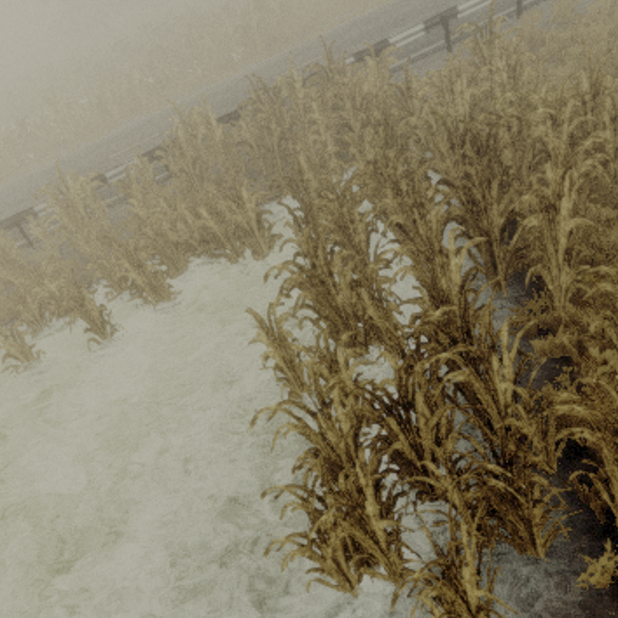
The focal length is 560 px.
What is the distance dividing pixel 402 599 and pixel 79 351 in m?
8.32

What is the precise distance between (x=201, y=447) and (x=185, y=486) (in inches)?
25.1

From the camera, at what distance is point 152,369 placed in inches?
380

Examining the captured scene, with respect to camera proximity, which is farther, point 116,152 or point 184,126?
point 116,152

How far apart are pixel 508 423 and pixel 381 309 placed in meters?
2.30

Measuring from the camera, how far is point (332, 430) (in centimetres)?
484

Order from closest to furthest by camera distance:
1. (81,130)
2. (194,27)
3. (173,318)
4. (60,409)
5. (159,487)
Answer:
1. (159,487)
2. (60,409)
3. (173,318)
4. (81,130)
5. (194,27)

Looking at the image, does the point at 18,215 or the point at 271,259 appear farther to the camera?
the point at 18,215

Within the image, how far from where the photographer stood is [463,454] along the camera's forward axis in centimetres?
451

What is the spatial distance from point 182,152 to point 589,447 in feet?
32.8

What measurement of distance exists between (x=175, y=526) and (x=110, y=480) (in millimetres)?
1674

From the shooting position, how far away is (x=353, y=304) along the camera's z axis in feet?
22.3

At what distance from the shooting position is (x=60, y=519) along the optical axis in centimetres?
740

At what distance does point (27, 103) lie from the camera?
105 feet

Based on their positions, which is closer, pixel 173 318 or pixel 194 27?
pixel 173 318

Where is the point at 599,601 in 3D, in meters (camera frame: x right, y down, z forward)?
(2.26, 2.32, 4.48)

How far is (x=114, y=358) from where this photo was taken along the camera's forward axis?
10332 mm

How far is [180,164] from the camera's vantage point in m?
12.5

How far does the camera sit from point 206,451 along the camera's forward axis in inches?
294

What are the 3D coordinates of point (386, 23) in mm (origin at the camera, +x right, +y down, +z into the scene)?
(2337, -9092, 19399)

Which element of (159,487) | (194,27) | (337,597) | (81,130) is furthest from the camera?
(194,27)

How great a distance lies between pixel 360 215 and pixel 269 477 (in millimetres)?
4018

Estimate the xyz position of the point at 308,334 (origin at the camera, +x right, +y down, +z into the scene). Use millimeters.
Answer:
(-64, 432, 8759)
